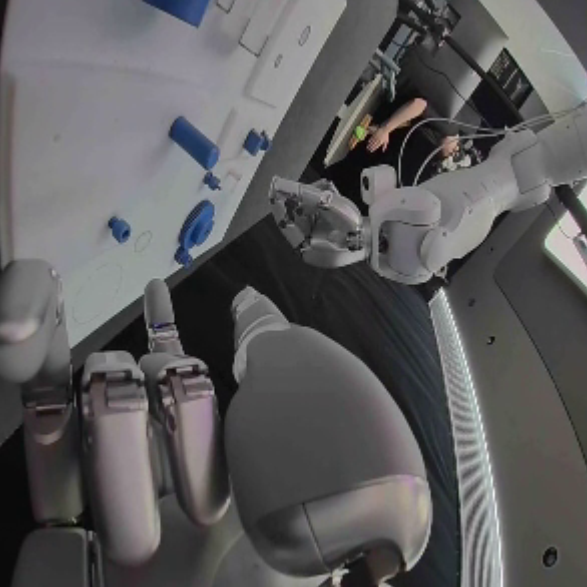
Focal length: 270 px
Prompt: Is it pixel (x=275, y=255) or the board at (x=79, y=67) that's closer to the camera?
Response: It looks like the board at (x=79, y=67) is nearer.

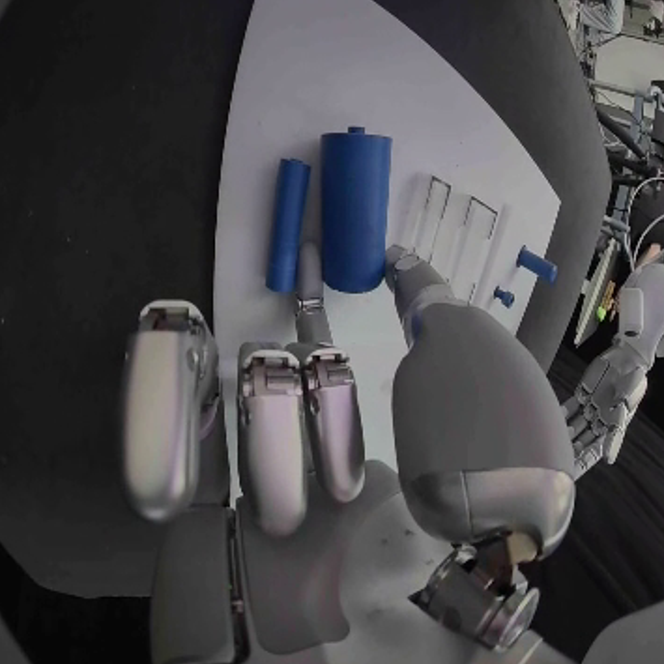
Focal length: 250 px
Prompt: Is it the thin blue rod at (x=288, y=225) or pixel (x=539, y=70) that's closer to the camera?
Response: It looks like the thin blue rod at (x=288, y=225) is nearer.

